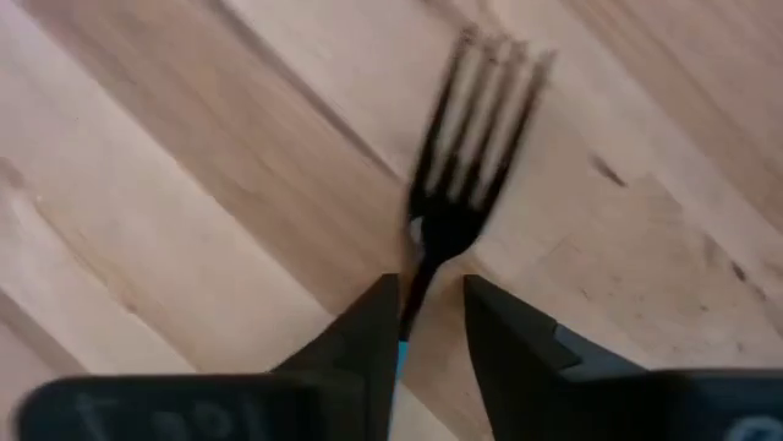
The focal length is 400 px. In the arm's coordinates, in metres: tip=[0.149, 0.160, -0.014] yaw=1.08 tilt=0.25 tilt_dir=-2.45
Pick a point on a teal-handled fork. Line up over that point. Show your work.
Teal-handled fork: pixel (449, 228)
Where the gripper would land: (437, 287)
Gap right in the image ~ 0.003 m
Gap up in the image ~ 0.018 m
Image right, in the arm's axes = (cos(yaw), sin(yaw)) = (cos(1.08), sin(1.08)) = (0.471, 0.882)
Image up, in the arm's axes = (-sin(yaw), cos(yaw)) = (-0.882, 0.471)
Move = gap right * image right + gap up * image up = 0.003 * (0.471, 0.882) + 0.018 * (-0.882, 0.471) = (-0.014, 0.011) m
New position = tip + move = (0.149, 0.160) + (-0.014, 0.011) = (0.135, 0.171) m
Length of the move = sqrt((-0.014)**2 + 0.011**2) = 0.018 m
Lined up already (within 0.02 m)? 0.018 < 0.02, so yes
